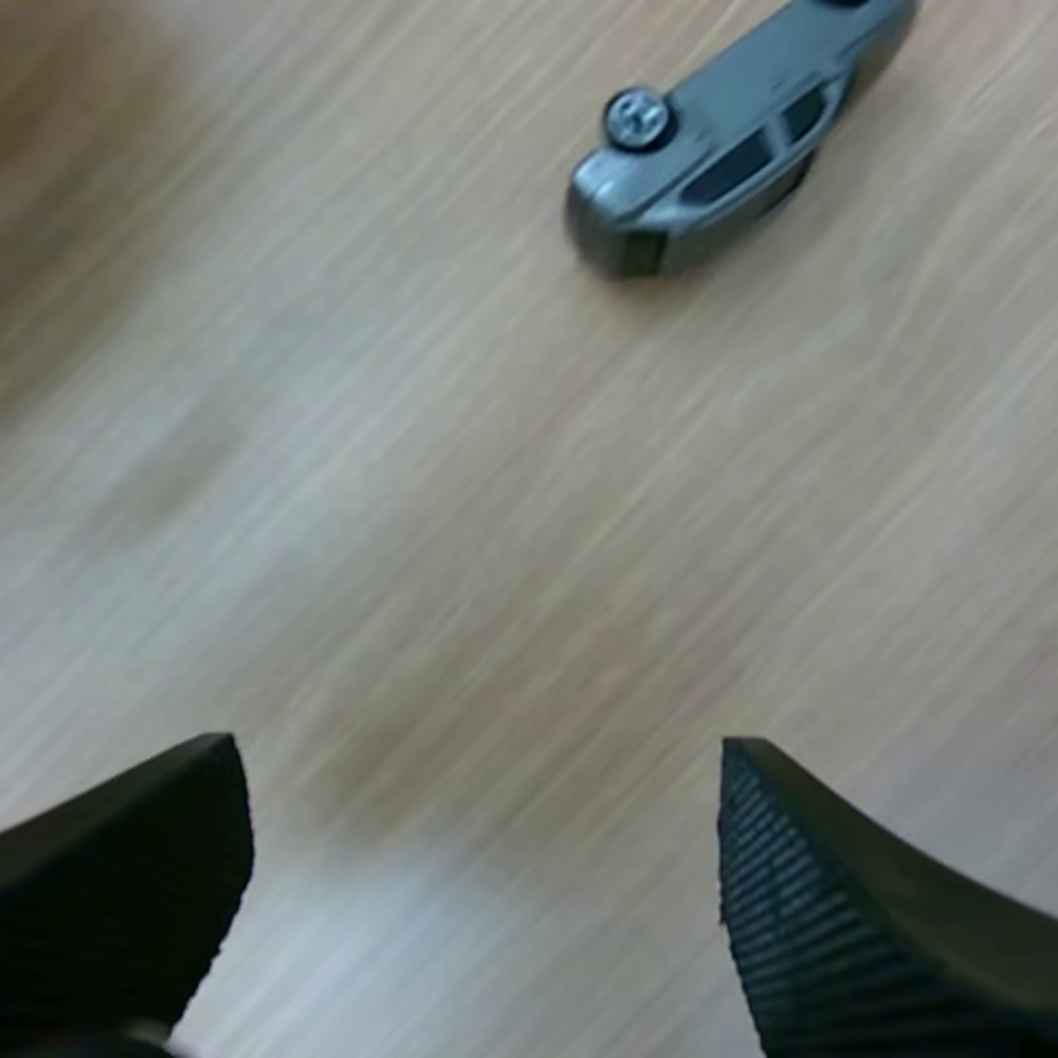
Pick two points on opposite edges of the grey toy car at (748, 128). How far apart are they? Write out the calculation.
Physical span ≈ 2.5 cm
Edges: (704, 65), (792, 191)
Apparent span = √((792 − 704)² + (191 − 65)²) = 154 px
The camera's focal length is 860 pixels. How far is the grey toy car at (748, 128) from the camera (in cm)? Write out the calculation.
Distance from the camera = focal length × physical span ÷ apparent span = 860 × 2.5 ÷ 154 = 14.0 cm
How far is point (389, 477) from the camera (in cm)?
14.7
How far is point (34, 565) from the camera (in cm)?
14.5
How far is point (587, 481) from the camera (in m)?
0.147
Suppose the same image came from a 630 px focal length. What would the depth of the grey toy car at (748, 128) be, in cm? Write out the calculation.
Distance from the camera = focal length × physical span ÷ apparent span = 630 × 2.5 ÷ 154 = 10.2 cm
